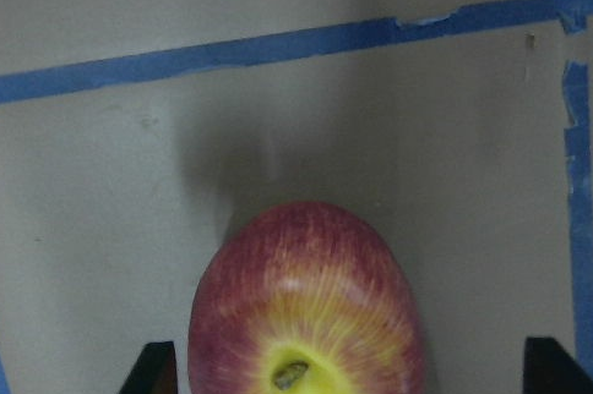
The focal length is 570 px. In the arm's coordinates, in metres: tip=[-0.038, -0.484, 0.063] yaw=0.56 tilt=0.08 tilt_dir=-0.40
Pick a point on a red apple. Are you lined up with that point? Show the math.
Red apple: pixel (305, 340)
Where the gripper would land: (346, 351)
Gap right in the image ≈ -0.011 m
Gap up in the image ≈ 0.002 m
Image right, in the arm's axes = (cos(yaw), sin(yaw)) = (cos(0.56), sin(0.56)) = (0.847, 0.531)
Image up, in the arm's axes = (-sin(yaw), cos(yaw)) = (-0.531, 0.847)
Move = gap right × image right + gap up × image up = -0.011 × (0.847, 0.531) + 0.002 × (-0.531, 0.847) = (-0.010, -0.004) m
New position = tip + move = (-0.038, -0.484) + (-0.010, -0.004) = (-0.048, -0.488) m
Distance to move = √((-0.010)² + (-0.004)²) = 0.011 m
Lined up (within 0.02 m)? 0.011 < 0.02, so yes
